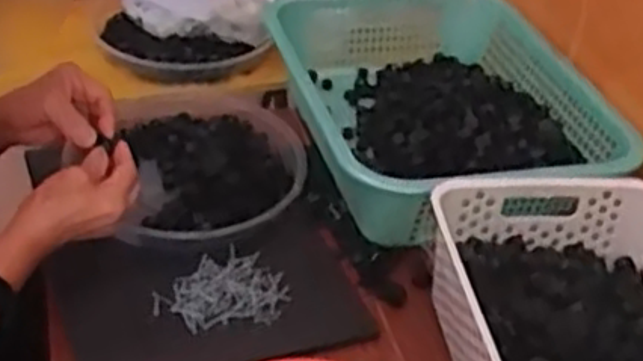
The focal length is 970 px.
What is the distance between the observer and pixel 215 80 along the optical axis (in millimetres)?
1153

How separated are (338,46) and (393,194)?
358mm

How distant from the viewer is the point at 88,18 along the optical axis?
1222mm

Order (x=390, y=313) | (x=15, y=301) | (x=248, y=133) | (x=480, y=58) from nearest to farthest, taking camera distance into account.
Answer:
(x=15, y=301) < (x=390, y=313) < (x=248, y=133) < (x=480, y=58)

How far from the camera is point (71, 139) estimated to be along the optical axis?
0.902m

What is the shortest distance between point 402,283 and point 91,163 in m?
0.300

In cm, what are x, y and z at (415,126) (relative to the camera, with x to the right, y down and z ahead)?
(10.2, -6.0, 107.9)

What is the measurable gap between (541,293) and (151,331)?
0.316 meters

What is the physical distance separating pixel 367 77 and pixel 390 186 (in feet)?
1.108

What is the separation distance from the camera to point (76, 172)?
0.803m

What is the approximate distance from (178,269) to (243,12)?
0.419 meters

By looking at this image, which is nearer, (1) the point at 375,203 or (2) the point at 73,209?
(2) the point at 73,209

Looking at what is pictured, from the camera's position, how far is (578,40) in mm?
1113

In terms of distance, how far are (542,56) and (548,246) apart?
286 millimetres

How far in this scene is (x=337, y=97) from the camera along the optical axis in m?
1.154

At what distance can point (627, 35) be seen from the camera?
1.086 metres

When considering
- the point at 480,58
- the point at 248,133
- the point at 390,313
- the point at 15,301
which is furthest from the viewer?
the point at 480,58

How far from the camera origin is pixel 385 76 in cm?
121.0

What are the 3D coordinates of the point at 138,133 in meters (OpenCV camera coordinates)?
(-0.196, -0.050, 1.025)

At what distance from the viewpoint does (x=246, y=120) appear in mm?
1071

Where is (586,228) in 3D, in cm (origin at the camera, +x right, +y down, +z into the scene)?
(23.2, 4.2, 88.6)

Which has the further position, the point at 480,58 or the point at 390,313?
the point at 480,58

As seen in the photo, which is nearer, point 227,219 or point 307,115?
point 227,219
